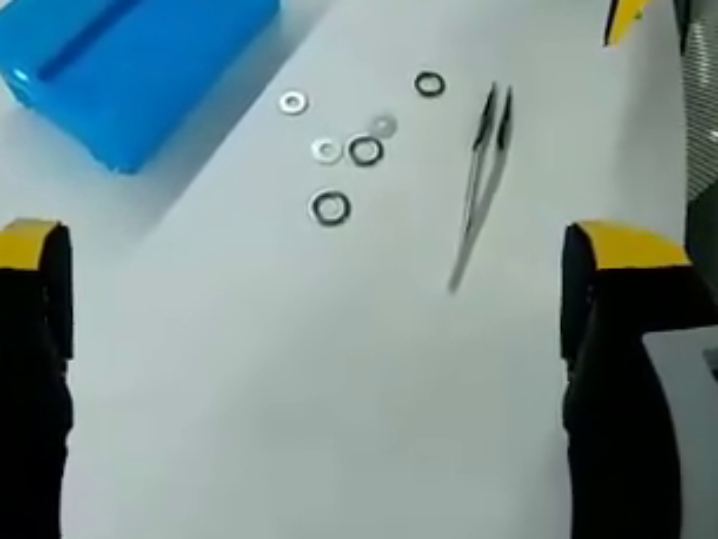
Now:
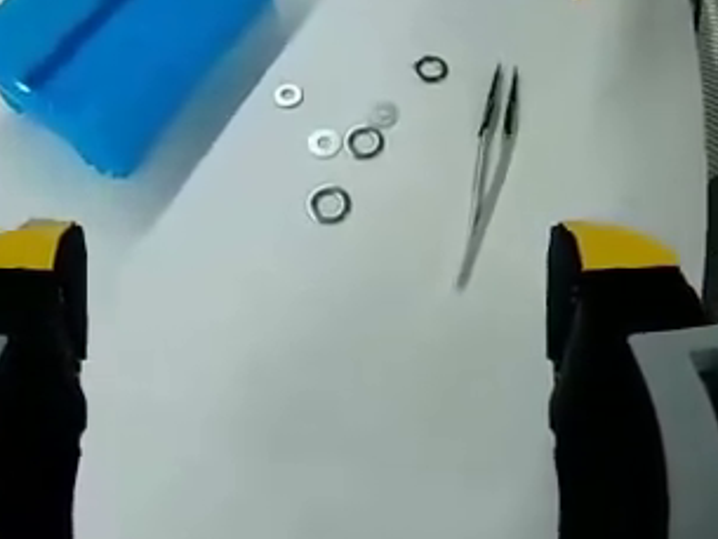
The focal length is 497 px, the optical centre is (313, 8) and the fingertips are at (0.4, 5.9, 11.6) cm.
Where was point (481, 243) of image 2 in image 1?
[472, 249]
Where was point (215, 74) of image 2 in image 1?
[223, 79]
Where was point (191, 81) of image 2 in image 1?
[201, 84]
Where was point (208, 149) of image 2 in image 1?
[214, 151]
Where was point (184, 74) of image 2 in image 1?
[194, 77]
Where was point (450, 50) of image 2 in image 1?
[448, 68]
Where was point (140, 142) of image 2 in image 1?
[148, 140]
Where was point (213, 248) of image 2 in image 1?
[217, 245]
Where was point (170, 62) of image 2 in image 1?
[183, 66]
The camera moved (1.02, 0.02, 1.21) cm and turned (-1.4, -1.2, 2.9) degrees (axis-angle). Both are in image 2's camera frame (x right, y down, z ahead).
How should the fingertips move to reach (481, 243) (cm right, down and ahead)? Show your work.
In image 1: (472, 249)
Lens distortion: too large to triangulate
Depth by eye ≈ 18.7 cm
Right of the camera ≈ 7.2 cm
Down from the camera ≈ 10.0 cm
From the fingertips = (right, down, depth) − fingertips = (7.2, 10.0, 18.7) − (0.4, 5.9, 11.6) = (6.8, 4.1, 7.1) cm
Between the fingers? no
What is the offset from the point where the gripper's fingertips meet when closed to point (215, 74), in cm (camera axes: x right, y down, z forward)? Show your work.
In image 1: (223, 79)
Lens distortion: small
Corrected for the turn = (223, 79) rotated by (1.4, 1.2, -2.9) degrees = (237, 71)
Parallax in x = 237 − 215 = 22 px
Pixels from centre = 237 − 313 = -76 px
Depth = (focal length × move right − pixels from centre × move ahead) ÷ parallax = (497 × 1.02 − (-76) × 1.21) ÷ 22 = (506.94 − (-91.96)) ÷ 22 = 598.9 ÷ 22 = 27.2 cm
Right of the camera = (x − centre x) × depth ÷ focal length = (215 − 313) × 27.2 ÷ 497 = -5.4 cm
Down from the camera = (y − centre y) × depth ÷ focal length = (74 − 8) × 27.2 ÷ 497 = 3.6 cm
From the fingertips = (right, down, depth) − fingertips = (-5.4, 3.6, 27.2) − (0.4, 5.9, 11.6) = (-5.8, -2.3, 15.6) cm
Between the fingers? no
